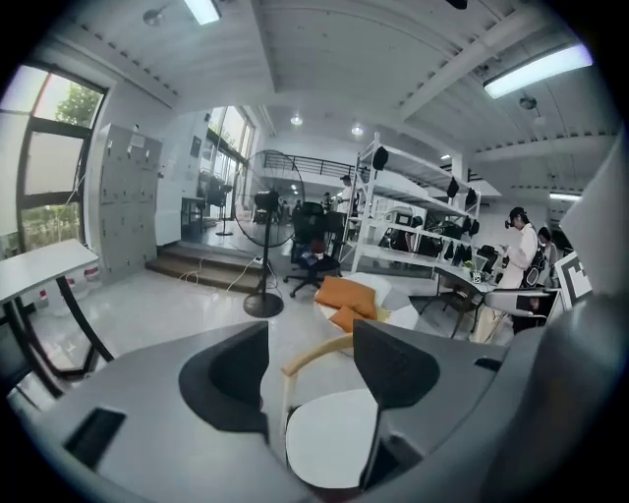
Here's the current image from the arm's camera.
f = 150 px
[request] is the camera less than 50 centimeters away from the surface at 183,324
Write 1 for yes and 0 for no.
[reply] 0
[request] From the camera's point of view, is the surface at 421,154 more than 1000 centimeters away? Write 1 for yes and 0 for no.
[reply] 0
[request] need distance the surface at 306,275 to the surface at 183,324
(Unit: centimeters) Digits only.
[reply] 171.3
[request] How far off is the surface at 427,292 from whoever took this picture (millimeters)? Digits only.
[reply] 2087
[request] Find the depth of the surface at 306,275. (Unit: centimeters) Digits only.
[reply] 232.0
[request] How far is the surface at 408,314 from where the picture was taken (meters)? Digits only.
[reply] 1.203
